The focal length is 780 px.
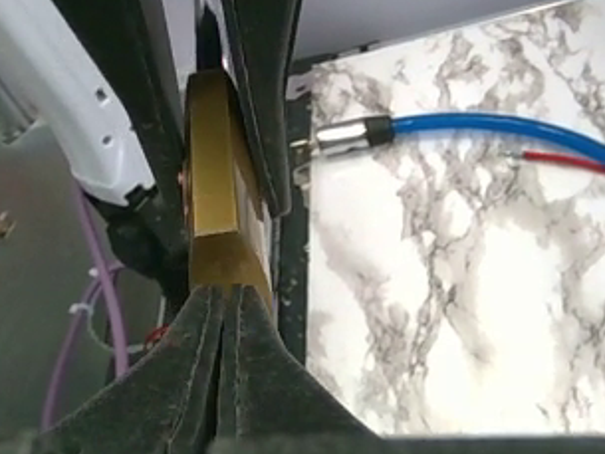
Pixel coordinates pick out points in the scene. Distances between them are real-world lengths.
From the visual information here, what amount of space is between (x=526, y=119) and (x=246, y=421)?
539 millimetres

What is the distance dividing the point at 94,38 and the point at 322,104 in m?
0.557

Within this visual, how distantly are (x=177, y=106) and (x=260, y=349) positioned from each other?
0.255 feet

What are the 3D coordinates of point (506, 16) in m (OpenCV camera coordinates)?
(0.180, -0.186, 0.693)

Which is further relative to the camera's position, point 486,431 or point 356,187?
point 356,187

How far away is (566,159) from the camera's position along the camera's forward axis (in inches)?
22.23

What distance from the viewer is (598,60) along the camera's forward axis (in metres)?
0.621

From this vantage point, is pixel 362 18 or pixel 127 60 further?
pixel 362 18

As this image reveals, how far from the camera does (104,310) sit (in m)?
0.615

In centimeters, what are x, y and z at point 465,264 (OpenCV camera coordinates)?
(11.0, 2.5, 54.0)

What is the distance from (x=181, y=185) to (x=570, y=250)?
0.405m

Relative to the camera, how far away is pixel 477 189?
1.895ft

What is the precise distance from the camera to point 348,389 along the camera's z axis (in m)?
0.508

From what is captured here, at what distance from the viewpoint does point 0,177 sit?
0.771m

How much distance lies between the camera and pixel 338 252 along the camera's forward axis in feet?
1.907

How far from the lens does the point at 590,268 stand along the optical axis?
0.509 meters

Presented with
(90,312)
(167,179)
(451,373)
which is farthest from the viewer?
(90,312)

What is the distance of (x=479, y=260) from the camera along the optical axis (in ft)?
1.765

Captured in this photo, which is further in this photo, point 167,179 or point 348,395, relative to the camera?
point 348,395

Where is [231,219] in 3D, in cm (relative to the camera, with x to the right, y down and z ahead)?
(-1.3, -0.2, 14.2)

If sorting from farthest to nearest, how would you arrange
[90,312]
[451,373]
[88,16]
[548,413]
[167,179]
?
1. [90,312]
2. [451,373]
3. [548,413]
4. [167,179]
5. [88,16]

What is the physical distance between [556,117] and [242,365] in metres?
0.544
